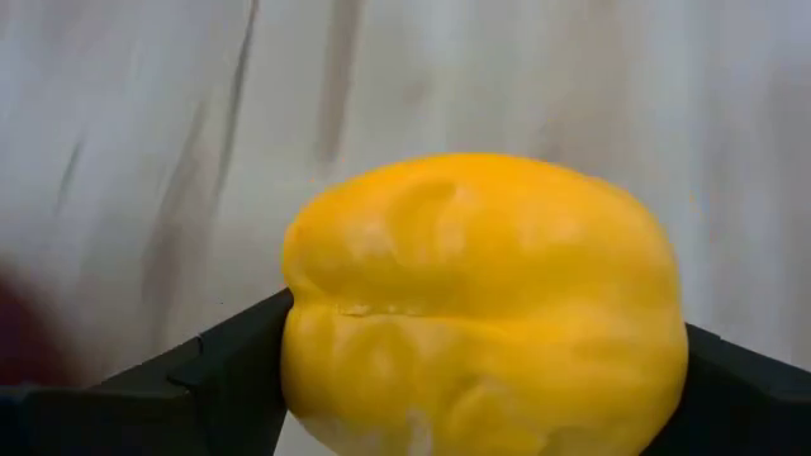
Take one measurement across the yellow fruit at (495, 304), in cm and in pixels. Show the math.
Actual size: about 7.1 cm
Edges: (294, 304), (678, 304)
Size in pixels = 678 - 294 = 384 px
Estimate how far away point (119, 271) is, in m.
0.148
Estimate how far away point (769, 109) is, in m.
0.207
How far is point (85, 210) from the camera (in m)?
0.149
